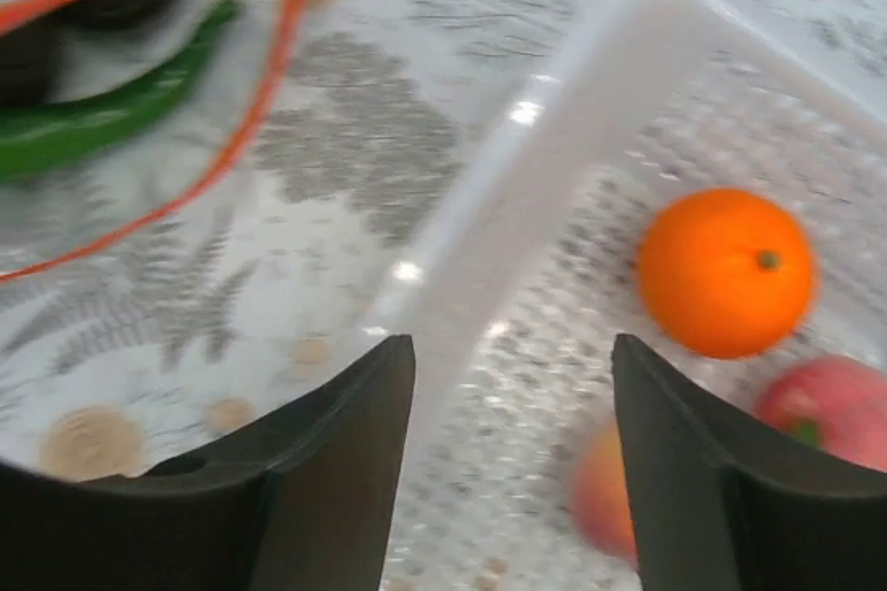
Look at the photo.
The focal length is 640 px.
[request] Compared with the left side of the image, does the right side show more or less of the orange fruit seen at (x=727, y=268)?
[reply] More
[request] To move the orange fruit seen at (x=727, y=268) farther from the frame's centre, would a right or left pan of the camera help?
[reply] Left
